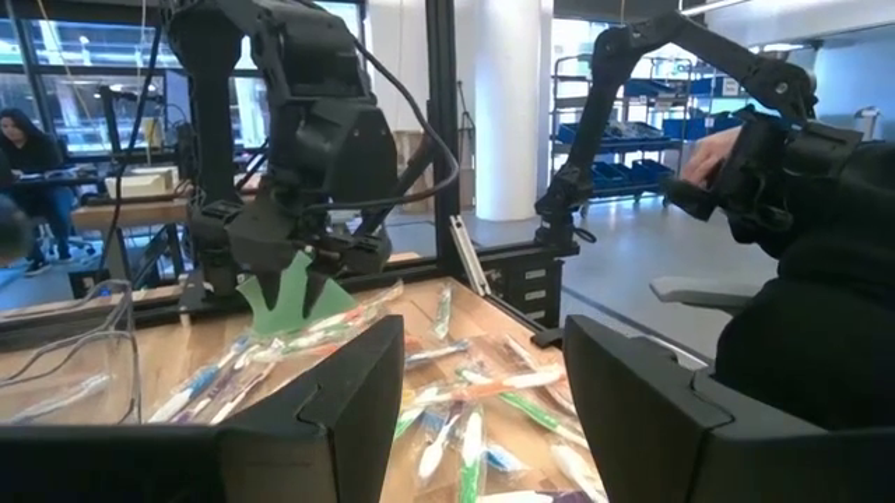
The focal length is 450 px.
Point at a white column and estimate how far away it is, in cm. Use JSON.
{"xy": [508, 62], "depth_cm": 423.3}
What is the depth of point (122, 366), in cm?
52.0
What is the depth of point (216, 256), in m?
0.64
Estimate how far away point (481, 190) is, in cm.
464.5
